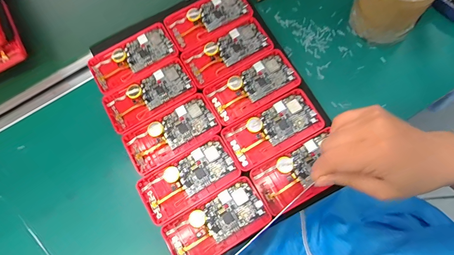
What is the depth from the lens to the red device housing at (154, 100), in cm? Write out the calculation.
Opposite edges: (108, 117), (188, 72)
True span across the view ≈ 12.5 cm
Span in the image = √((188 − 108)² + (117 − 72)²) = 92 px
Focal length ≈ 280 px
Distance from the camera = focal length × true span / span in the image = 280 × 12.5 / 92 = 38.0 cm
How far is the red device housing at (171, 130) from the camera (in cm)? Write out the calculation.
Opposite edges: (130, 157), (213, 108)
True span across the view ≈ 12.6 cm
Span in the image = √((213 − 130)² + (157 − 108)²) = 96 px
Distance from the camera = focal length × true span / span in the image = 280 × 12.6 / 96 = 36.8 cm
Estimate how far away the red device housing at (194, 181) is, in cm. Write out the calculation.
Opposite edges: (144, 206), (232, 154)
True span across the view ≈ 12.7 cm
Span in the image = √((232 − 144)² + (206 − 154)²) = 102 px
Distance from the camera = focal length × true span / span in the image = 280 × 12.7 / 102 = 34.9 cm
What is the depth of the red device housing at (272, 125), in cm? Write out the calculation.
Opposite edges: (230, 152), (313, 106)
True span across the view ≈ 12.1 cm
Span in the image = √((313 − 230)² + (152 − 106)²) = 95 px
Distance from the camera = focal length × true span / span in the image = 280 × 12.1 / 95 = 35.7 cm
